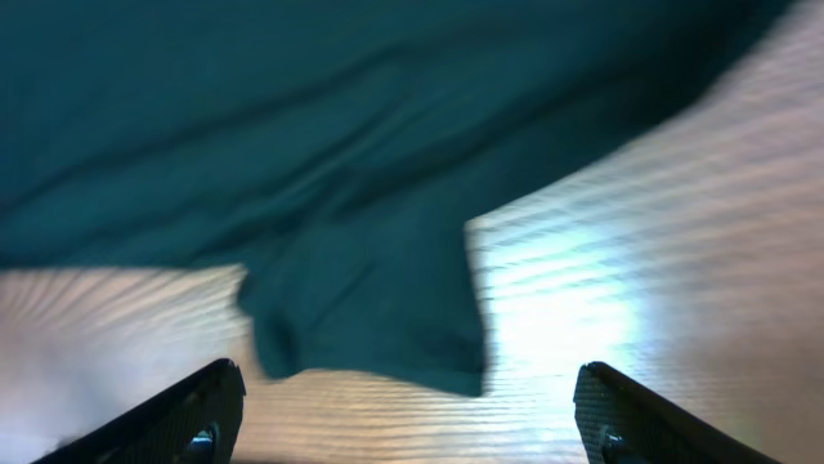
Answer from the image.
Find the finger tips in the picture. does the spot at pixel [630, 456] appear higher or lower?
lower
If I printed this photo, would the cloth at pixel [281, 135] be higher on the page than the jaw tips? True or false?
true
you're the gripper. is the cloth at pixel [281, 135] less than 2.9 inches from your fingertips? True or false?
false
